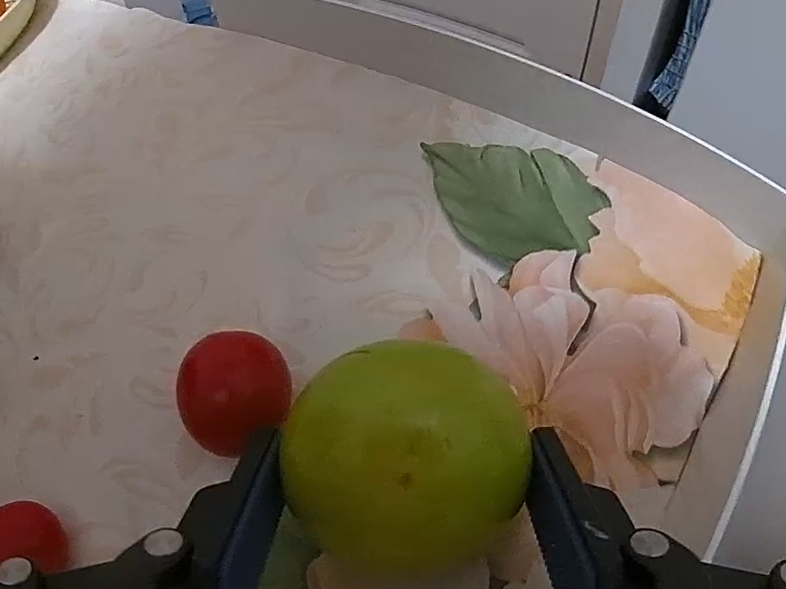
The green fruit seen at [407, 443] is roughly 5 cm across.
As for the red fruit seen at [234, 378] and the green fruit seen at [407, 443], the farther away is the red fruit.
